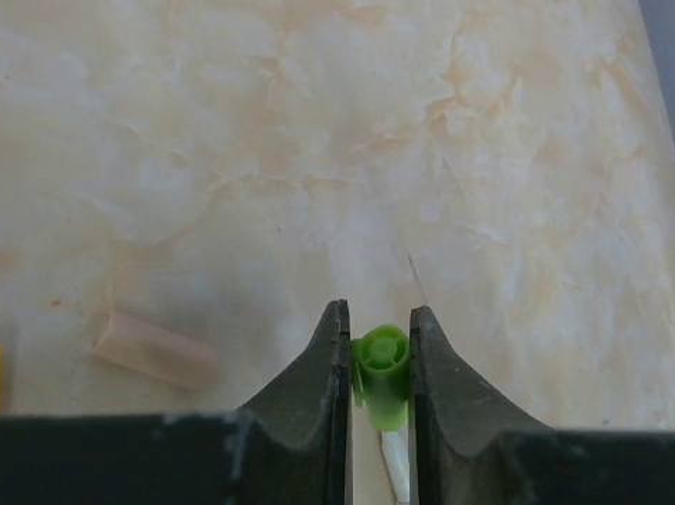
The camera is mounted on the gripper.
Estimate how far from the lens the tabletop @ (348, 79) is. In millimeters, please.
212 millimeters or so.

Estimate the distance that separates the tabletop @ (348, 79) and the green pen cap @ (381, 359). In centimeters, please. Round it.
Straight line: 12 centimeters.

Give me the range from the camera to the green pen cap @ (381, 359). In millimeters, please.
Close to 127 millimeters.

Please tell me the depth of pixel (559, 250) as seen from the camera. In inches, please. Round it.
Maybe 11 inches.

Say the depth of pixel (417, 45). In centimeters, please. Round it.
24 centimeters, roughly.

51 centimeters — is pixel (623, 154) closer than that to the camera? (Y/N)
Y

